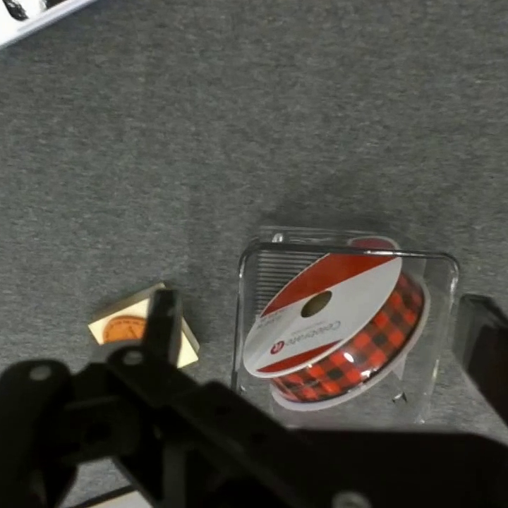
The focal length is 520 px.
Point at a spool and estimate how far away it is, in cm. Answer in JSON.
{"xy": [336, 330], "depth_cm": 23.2}
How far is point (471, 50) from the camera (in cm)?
27.4
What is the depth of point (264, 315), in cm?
30.1
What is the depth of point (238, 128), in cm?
29.0
